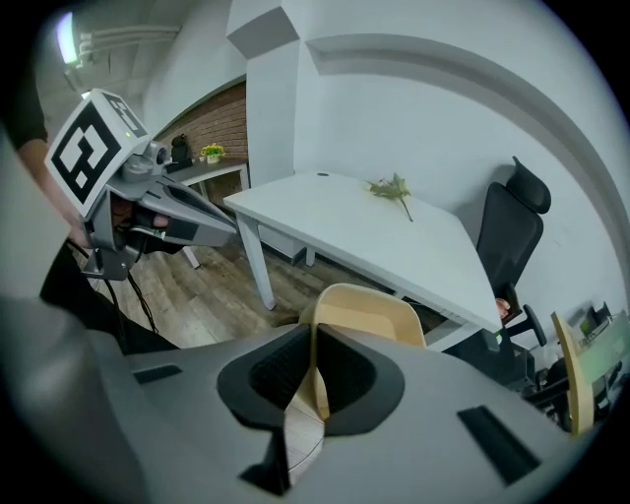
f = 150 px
Which is the closer of the two, the container at (369, 315) or the spot at (324, 209)?
A: the spot at (324, 209) B: the container at (369, 315)

B: the container at (369, 315)

Distance of the spot at (306, 205) from the lens?
A: 30.4 centimetres B: 43.6 centimetres

B: 43.6 centimetres

At what distance from the camera does the spot at (282, 161) appear?
A: 160.4 centimetres B: 79.7 centimetres

B: 79.7 centimetres

What distance is the spot at (321, 183) from the camera at?
A: 126.3 centimetres B: 62.3 centimetres

B: 62.3 centimetres

Between the spot at (355, 245) and the spot at (284, 128), what's closest to the camera?
A: the spot at (355, 245) B: the spot at (284, 128)

A: the spot at (355, 245)

How far would I have to move to get from the spot at (284, 128) to the container at (369, 315) in a straight line?
A: 59.6 centimetres B: 92.4 centimetres

B: 92.4 centimetres

Give me the range from the camera to the spot at (449, 215).
A: 26.5 centimetres B: 56.0 centimetres

B: 56.0 centimetres

Let me check the distance from the spot at (449, 215) to the spot at (321, 183).
A: 63.5 centimetres B: 43.8 centimetres

A: 63.5 centimetres

